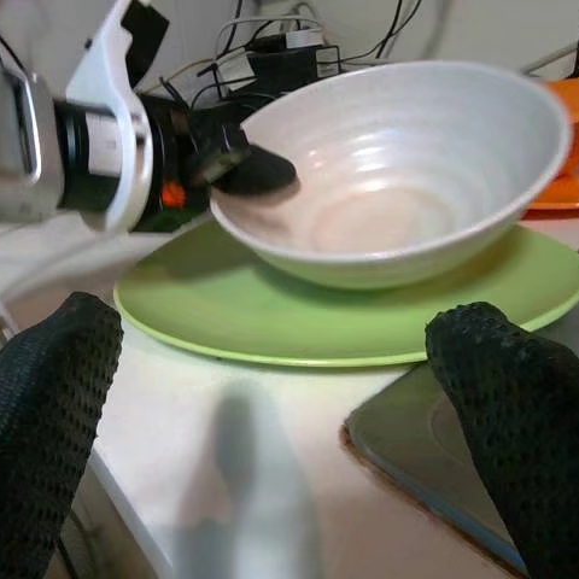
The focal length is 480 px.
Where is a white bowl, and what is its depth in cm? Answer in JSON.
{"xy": [420, 157], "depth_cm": 27.1}
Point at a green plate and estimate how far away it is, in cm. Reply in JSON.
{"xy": [199, 294], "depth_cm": 26.5}
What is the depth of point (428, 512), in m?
0.139
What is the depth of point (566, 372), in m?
0.068
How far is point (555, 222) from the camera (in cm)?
30.2
